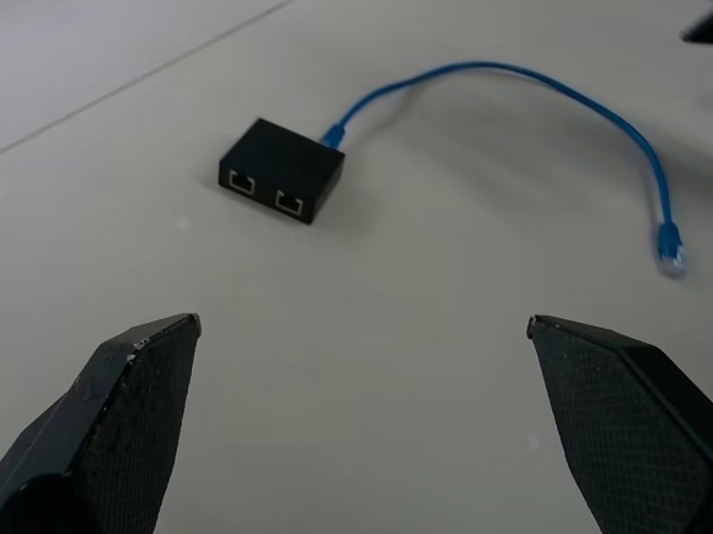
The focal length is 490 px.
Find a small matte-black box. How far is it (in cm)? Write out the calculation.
Location: (279, 168)
Opposite edges: (232, 148), (331, 191)
Span in pixels = √((331 − 232)² + (191 − 148)²) = 108 px
True span ≈ 5.2 cm
Distance from the camera = focal length × true span ÷ span in pixels = 490 × 5.2 ÷ 108 = 23.6 cm
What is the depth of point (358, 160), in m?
0.25
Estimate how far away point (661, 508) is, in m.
0.06
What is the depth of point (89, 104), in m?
0.25
